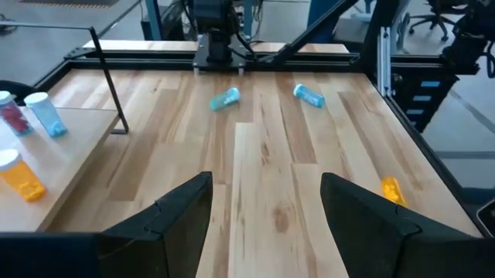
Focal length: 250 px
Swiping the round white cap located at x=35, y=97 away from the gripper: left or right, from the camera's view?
Left.

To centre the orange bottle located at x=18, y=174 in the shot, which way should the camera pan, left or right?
Left.

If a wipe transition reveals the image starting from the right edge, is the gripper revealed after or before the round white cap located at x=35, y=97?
Before.

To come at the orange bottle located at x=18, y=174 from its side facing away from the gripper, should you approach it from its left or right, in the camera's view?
Left.

